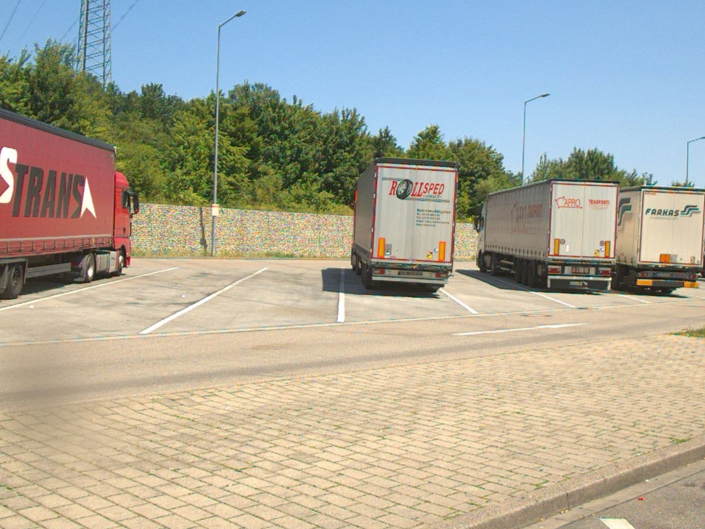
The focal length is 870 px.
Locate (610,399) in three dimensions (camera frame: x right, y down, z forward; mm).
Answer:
(2521, 1258, 8529)

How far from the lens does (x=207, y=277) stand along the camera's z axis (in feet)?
103

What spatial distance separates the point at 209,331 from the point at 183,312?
3.23 meters

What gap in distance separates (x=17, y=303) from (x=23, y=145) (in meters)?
3.47

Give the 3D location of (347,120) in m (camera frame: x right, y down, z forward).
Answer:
(-0.39, -9.78, 61.99)

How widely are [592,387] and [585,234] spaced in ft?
77.6

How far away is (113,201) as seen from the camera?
28092mm

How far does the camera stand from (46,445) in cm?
606

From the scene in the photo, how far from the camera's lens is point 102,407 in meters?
7.33

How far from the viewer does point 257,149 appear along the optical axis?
182 feet

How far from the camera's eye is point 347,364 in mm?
11299

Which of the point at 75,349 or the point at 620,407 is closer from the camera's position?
the point at 620,407

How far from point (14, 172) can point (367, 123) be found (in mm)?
44091

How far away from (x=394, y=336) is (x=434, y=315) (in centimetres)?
568

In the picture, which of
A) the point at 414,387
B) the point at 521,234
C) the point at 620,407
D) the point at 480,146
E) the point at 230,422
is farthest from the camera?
the point at 480,146

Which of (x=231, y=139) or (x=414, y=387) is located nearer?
(x=414, y=387)

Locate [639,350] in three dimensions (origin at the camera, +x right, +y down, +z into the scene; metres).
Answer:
(4.19, 1.19, 12.75)

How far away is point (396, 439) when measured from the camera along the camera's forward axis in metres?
6.59

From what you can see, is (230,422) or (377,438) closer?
(377,438)

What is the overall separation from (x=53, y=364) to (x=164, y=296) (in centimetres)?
1180

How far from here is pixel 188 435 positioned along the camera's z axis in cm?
651

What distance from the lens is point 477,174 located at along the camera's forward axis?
231ft

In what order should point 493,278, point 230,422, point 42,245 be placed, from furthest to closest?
point 493,278 > point 42,245 > point 230,422
